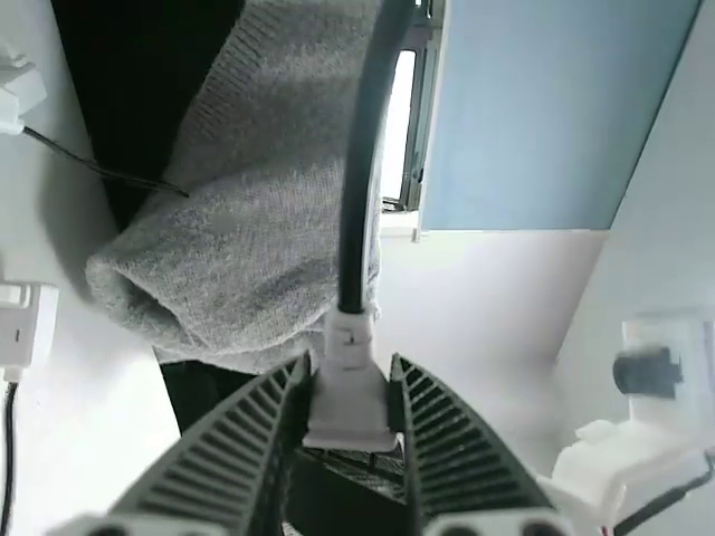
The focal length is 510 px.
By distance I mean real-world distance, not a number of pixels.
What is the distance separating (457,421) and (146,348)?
499 millimetres

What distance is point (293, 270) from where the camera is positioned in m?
0.392

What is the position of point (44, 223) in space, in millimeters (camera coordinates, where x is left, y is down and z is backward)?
(200, -26, -333)

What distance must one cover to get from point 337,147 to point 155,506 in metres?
0.298

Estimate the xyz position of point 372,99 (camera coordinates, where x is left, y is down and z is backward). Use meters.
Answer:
(-0.005, -0.032, -0.100)

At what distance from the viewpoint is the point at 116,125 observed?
0.376m

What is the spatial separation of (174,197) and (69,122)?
0.104m

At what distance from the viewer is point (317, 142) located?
35.3cm

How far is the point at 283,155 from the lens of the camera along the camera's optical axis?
0.350 metres

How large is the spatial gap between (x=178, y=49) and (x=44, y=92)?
0.299ft

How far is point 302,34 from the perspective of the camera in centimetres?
33.0

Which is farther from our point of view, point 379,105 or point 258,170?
point 258,170

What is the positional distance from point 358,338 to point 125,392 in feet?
1.423

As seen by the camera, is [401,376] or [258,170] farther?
[258,170]

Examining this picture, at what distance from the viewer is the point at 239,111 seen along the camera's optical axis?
0.346m

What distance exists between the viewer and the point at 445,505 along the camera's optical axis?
81 millimetres

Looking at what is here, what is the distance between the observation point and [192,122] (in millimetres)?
349

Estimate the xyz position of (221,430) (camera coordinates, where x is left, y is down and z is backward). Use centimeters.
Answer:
(2.4, 3.1, -9.5)

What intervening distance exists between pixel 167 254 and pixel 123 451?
235 mm

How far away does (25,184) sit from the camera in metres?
0.312

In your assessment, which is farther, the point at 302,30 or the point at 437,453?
the point at 302,30
